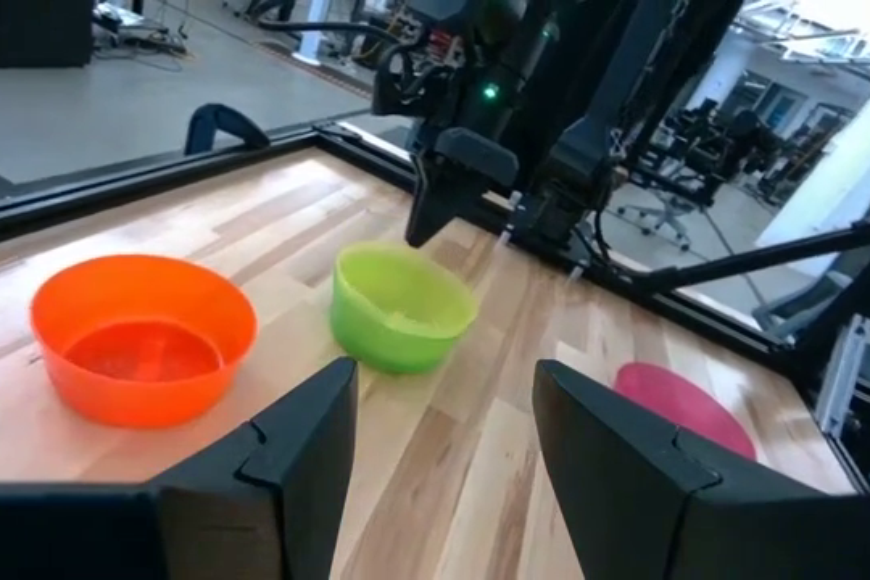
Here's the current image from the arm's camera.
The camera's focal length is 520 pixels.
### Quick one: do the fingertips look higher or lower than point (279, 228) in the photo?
Lower.

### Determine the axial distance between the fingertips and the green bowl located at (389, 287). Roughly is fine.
36 cm.

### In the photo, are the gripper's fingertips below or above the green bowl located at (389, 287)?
Below.

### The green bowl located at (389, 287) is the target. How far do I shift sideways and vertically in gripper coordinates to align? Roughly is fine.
3 cm to the left; 10 cm down.

